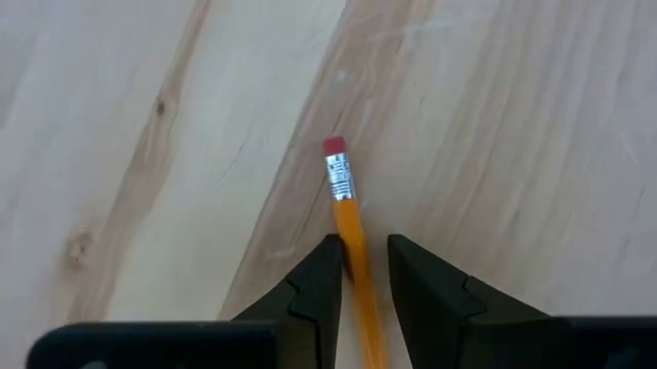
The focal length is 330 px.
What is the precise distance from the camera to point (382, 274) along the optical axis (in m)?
0.087

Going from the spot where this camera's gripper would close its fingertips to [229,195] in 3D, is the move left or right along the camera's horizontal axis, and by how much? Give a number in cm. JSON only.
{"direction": "left", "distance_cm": 3.8}

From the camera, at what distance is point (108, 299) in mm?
93

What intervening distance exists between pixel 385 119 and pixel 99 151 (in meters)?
0.079

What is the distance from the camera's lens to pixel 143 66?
0.089 m

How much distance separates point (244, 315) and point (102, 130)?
0.225 feet

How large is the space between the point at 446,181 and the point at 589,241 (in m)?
0.041

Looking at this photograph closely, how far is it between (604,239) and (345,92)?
0.078m

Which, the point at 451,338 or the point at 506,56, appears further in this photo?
the point at 506,56

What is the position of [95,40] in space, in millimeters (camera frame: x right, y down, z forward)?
(-64, -40, 89)

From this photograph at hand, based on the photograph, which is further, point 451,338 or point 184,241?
point 184,241

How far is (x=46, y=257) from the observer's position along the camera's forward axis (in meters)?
0.093

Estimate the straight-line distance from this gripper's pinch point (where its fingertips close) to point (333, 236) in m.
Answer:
0.023

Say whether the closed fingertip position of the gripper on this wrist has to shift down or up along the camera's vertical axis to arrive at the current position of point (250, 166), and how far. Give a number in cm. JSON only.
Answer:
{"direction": "up", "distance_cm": 2.5}

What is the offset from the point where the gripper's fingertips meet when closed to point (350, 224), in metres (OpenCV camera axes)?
(-0.005, -0.010, -0.024)

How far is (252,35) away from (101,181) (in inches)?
2.28

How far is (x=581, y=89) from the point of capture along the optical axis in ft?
0.276

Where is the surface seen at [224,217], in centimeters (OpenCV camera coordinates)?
(-2.9, 0.8, 9.0)

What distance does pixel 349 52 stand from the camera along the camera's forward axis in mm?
86

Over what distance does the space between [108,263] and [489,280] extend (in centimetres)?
10.5

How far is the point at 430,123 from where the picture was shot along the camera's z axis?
0.282 ft

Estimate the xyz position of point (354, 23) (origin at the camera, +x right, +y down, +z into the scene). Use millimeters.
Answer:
(6, -43, 86)

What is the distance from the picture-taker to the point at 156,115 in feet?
0.294

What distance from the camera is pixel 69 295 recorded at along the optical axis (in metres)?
0.093

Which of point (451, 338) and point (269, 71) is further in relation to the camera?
point (269, 71)
